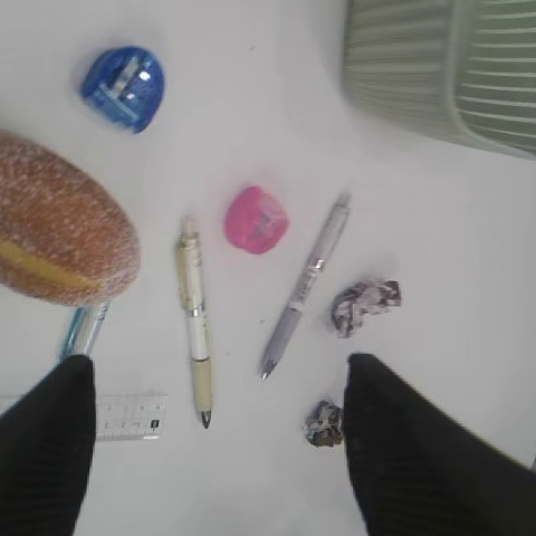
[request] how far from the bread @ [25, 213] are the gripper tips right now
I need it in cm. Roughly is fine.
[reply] 14
